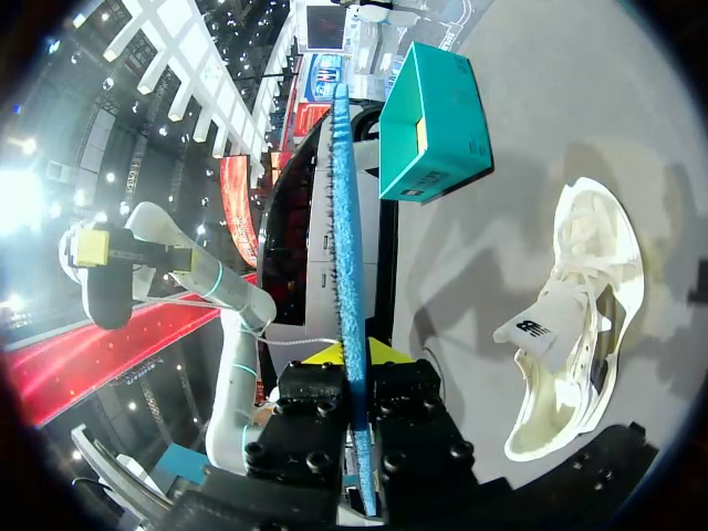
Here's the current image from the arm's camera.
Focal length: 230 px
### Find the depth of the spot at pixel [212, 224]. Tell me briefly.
Somewhere near 6.07 m.

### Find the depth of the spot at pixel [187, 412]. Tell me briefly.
Somewhere near 4.34 m.

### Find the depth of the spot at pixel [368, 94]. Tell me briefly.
Somewhere near 4.42 m.

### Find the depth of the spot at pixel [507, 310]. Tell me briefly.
Somewhere near 0.32 m.

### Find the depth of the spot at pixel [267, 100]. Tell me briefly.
Somewhere near 6.22 m.

